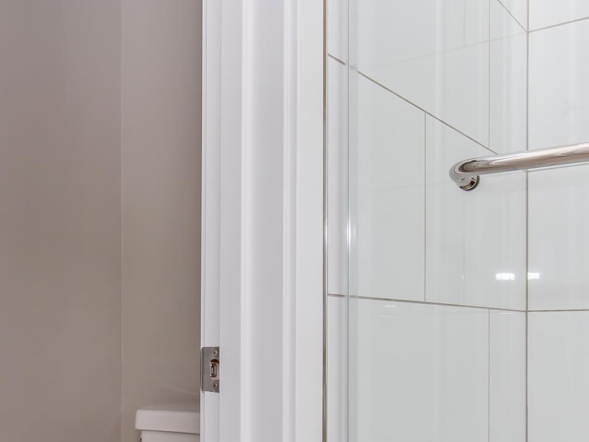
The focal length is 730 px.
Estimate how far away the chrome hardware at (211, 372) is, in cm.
82.5
